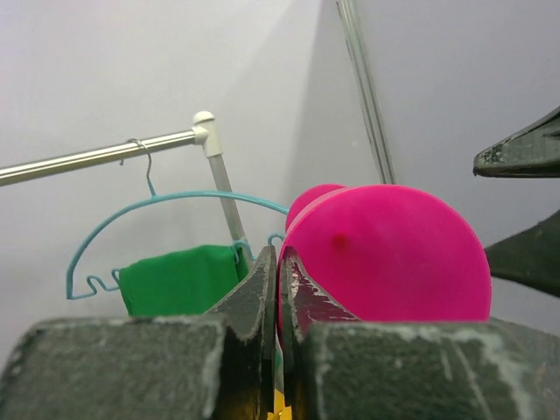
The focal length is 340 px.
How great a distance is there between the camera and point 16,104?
532 millimetres

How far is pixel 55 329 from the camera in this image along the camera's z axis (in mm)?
34

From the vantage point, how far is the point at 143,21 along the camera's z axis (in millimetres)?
620

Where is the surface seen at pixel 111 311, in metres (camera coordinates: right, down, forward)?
(-0.313, 0.183, 0.610)

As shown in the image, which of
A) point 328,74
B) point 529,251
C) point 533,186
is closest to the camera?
point 529,251

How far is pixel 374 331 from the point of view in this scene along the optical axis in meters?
0.033

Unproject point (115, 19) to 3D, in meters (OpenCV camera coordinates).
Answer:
(-0.301, -0.335, 0.596)

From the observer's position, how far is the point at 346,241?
17.7 centimetres

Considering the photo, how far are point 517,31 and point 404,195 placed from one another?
0.631 meters

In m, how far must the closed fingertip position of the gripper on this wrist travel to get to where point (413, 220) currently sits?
0.063

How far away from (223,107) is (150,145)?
0.979 feet

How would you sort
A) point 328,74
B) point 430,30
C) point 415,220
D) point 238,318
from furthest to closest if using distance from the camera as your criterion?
point 328,74, point 430,30, point 415,220, point 238,318

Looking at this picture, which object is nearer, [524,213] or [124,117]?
[124,117]

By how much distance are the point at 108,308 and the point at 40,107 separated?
0.358 meters

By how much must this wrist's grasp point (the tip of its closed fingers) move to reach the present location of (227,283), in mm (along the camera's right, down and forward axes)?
(-71, 74, 279)

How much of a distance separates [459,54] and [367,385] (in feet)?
2.620

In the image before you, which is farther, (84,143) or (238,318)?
(84,143)

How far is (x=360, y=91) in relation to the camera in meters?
0.881

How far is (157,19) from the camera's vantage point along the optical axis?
2.071 ft

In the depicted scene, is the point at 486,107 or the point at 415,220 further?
the point at 486,107

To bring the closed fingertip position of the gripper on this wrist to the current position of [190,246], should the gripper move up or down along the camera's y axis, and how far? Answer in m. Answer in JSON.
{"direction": "down", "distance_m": 0.054}

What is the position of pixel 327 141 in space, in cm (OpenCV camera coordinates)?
(10.3, -16.7, 83.7)

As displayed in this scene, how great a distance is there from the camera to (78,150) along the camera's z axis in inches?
22.68

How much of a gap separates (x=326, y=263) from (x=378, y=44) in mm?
806

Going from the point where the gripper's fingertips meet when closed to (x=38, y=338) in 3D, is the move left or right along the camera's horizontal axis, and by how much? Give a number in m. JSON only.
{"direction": "left", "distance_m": 0.022}

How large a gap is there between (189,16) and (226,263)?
517 millimetres

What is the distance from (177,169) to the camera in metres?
0.659
